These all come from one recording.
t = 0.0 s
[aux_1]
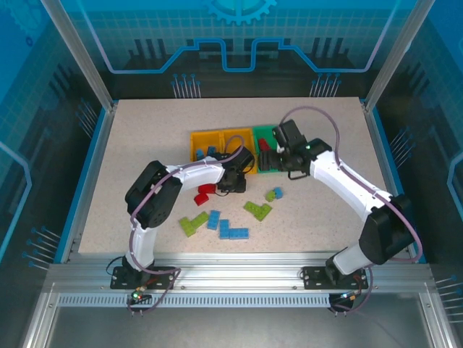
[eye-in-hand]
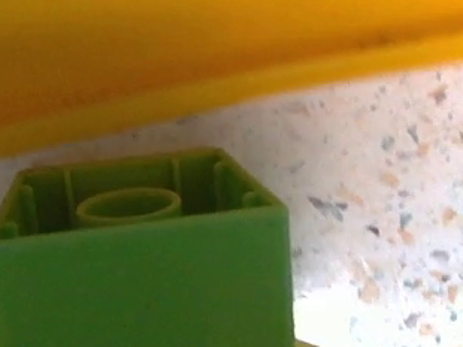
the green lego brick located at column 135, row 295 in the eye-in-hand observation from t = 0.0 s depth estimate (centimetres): 6.2
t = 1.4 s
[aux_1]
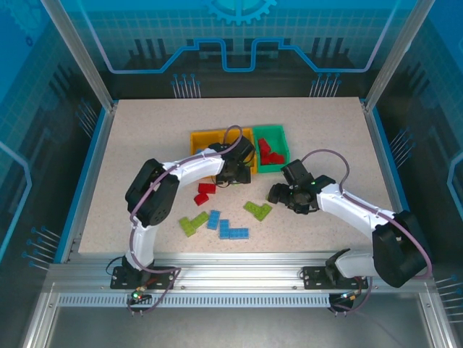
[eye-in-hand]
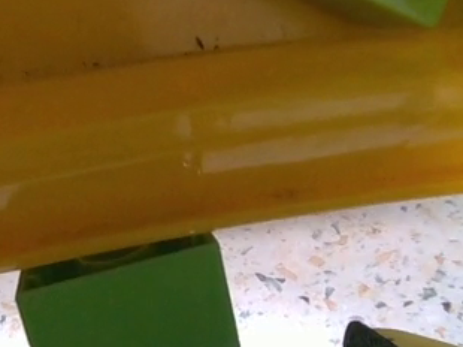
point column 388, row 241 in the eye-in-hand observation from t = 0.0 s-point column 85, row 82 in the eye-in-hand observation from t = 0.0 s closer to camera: point column 85, row 82 in the eye-in-hand observation from t = 0.0 s
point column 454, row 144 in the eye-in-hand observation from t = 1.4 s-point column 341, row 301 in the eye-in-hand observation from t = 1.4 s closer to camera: point column 454, row 144 in the eye-in-hand observation from t = 1.4 s
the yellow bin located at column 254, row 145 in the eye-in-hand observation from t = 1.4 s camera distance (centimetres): 7.4
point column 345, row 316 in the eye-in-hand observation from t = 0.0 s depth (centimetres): 10.4
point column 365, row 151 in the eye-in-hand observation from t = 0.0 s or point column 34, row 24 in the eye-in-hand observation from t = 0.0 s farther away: point column 365, row 151 in the eye-in-hand observation from t = 0.0 s
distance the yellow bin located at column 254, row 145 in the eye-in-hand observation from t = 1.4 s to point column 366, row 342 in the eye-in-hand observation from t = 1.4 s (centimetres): 3.7
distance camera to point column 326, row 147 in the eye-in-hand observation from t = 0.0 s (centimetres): 9.5
